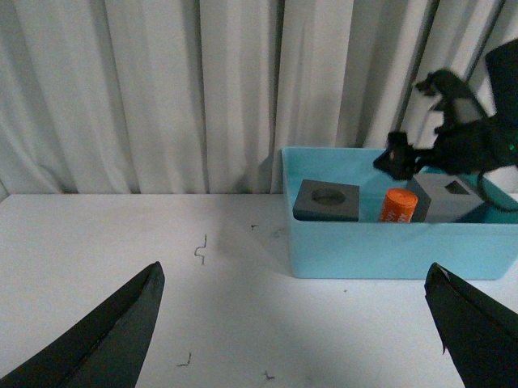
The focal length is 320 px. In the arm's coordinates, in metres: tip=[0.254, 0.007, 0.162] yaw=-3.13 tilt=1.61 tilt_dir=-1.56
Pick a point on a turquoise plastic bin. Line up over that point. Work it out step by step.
Turquoise plastic bin: pixel (367, 248)
Where the gripper would land: below the picture
Gap right in the picture ~ 0.141 m
Gap up in the picture ~ 0.257 m
Picture right, in the arm's axes = (cos(yaw), sin(yaw)) = (cos(-3.13), sin(-3.13)) = (-1.000, -0.012)
Picture up, in the arm's axes = (-sin(yaw), cos(yaw)) = (0.012, -1.000)
Move = gap right * picture right + gap up * picture up = 0.141 * (-1.000, -0.012) + 0.257 * (0.012, -1.000) = (-0.138, -0.259) m
Target = tip + move = (0.254, 0.007) + (-0.138, -0.259) = (0.116, -0.252) m
Length of the move = sqrt((-0.138)**2 + (-0.259)**2) = 0.293 m
Lined up to begin with (within 0.02 m)? 0.293 >= 0.02, so no
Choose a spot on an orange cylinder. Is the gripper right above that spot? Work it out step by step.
Orange cylinder: pixel (400, 201)
Where the gripper would land: below the picture
Gap right in the picture ~ 0.194 m
Gap up in the picture ~ 0.308 m
Picture right, in the arm's axes = (cos(yaw), sin(yaw)) = (cos(-3.13), sin(-3.13)) = (-1.000, -0.012)
Picture up, in the arm's axes = (-sin(yaw), cos(yaw)) = (0.012, -1.000)
Move = gap right * picture right + gap up * picture up = 0.194 * (-1.000, -0.012) + 0.308 * (0.012, -1.000) = (-0.190, -0.310) m
Target = tip + move = (0.254, 0.007) + (-0.190, -0.310) = (0.064, -0.303) m
Length of the move = sqrt((-0.190)**2 + (-0.310)**2) = 0.364 m
Lined up (within 0.02 m)? 0.364 >= 0.02, so no
